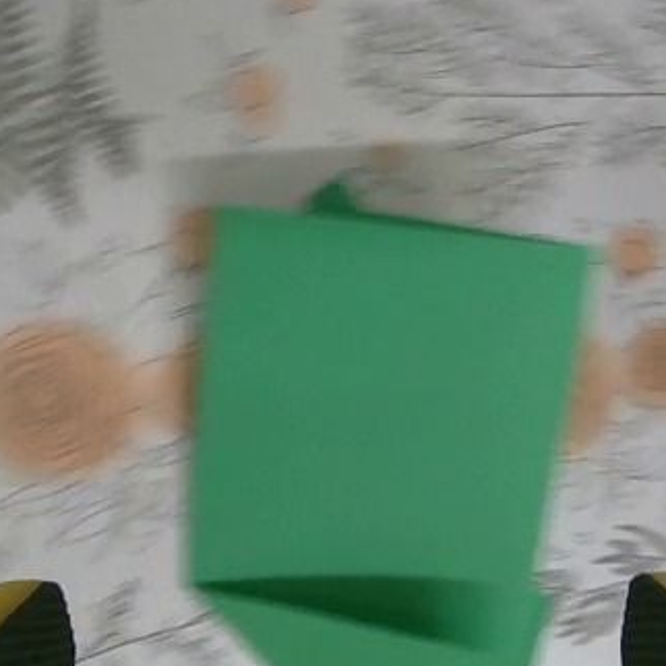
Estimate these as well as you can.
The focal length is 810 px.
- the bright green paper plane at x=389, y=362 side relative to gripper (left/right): right
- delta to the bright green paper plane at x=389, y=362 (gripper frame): right 0.5 inches / down 1.1 inches / forward 4.4 inches
